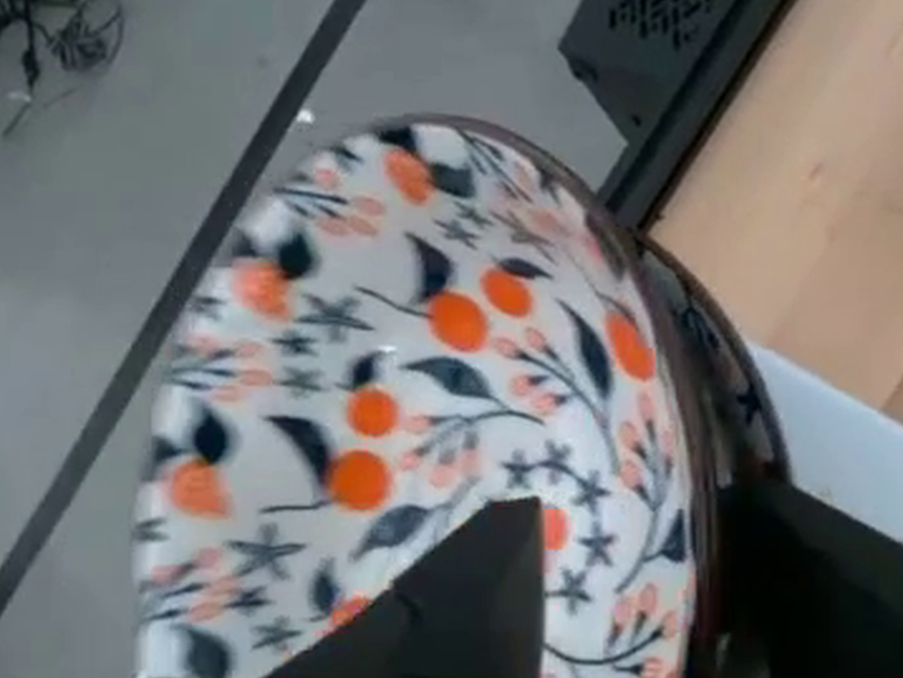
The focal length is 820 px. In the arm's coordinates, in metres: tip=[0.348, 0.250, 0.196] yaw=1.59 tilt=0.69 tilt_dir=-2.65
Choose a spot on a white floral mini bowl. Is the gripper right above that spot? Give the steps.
White floral mini bowl: pixel (409, 359)
Going straight down, the gripper lands at: (792, 551)
Offset right in the image ~ -0.046 m
Offset up in the image ~ 0.030 m
Image right, in the arm's axes = (cos(yaw), sin(yaw)) = (cos(1.59), sin(1.59)) = (-0.019, 1.000)
Image up, in the arm's axes = (-sin(yaw), cos(yaw)) = (-1.000, -0.019)
Move = offset right * image right + offset up * image up = -0.046 * (-0.019, 1.000) + 0.030 * (-1.000, -0.019) = (-0.029, -0.047) m
Target = tip + move = (0.348, 0.250) + (-0.029, -0.047) = (0.319, 0.203) m
Length of the move = sqrt((-0.029)**2 + (-0.047)**2) = 0.055 m
Lined up (within 0.02 m)? 0.055 >= 0.02, so no
